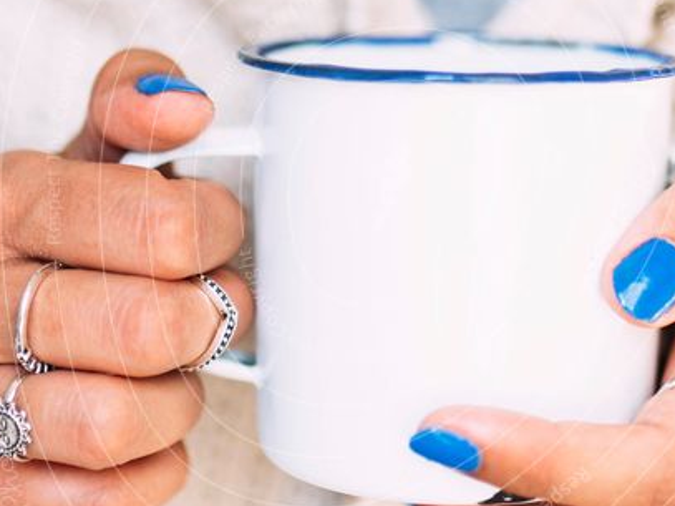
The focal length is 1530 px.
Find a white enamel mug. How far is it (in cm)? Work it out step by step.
Position in the image: (438, 243)
Endpoints: (289, 471), (568, 43)
Apparent size = sqrt((568 - 289)**2 + (471 - 43)**2) = 511 px
Actual size ~ 8.9 cm
Distance from the camera = focal length * actual size / apparent size = 1530 * 8.9 / 511 = 26.6 cm
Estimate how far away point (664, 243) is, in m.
0.28
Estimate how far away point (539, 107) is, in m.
0.26
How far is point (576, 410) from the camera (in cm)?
27.9
